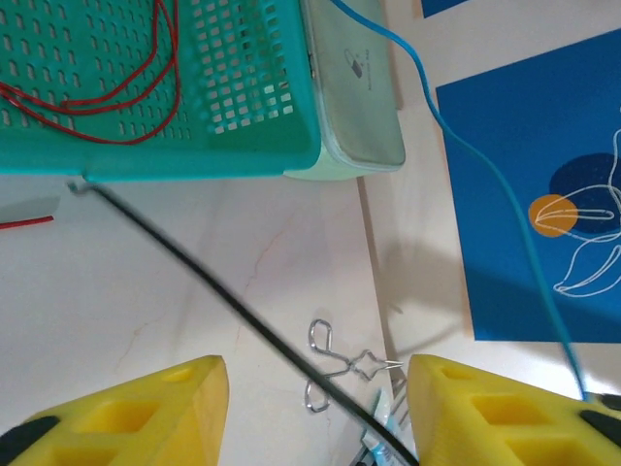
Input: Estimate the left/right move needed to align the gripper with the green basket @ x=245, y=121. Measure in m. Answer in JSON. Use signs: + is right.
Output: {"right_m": -0.061}
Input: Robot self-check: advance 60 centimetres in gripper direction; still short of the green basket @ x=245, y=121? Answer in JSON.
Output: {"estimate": false}
